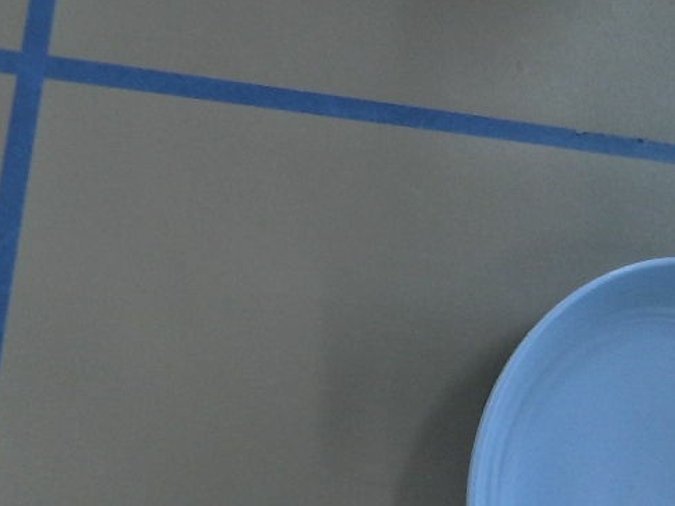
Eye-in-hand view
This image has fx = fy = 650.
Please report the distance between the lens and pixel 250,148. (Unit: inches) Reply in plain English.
About 10.3 inches.
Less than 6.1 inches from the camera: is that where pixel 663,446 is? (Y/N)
N.
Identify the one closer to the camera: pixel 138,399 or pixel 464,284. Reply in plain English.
Pixel 138,399 is nearer.
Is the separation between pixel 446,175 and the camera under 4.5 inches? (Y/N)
N.
